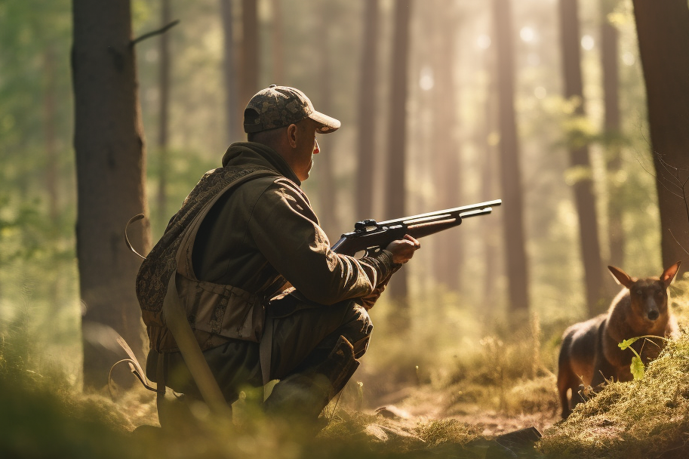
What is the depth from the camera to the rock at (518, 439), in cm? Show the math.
Edge pixels: (499, 444), (540, 433)
Physical size across the line of sight ~ 31.8 cm
Size in the image = sqrt((540 - 499)**2 + (444 - 433)**2) = 42 px
Focal length ~ 740 px
Distance from the camera = focal length * physical size / size in the image = 740 * 31.8 / 42 = 560.3 cm
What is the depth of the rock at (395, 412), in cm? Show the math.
Edge pixels: (376, 408), (411, 417)
Physical size across the line of sight ~ 35.3 cm
Size in the image = sqrt((411 - 376)**2 + (417 - 408)**2) = 36 px
Distance from the camera = focal length * physical size / size in the image = 740 * 35.3 / 36 = 725.6 cm
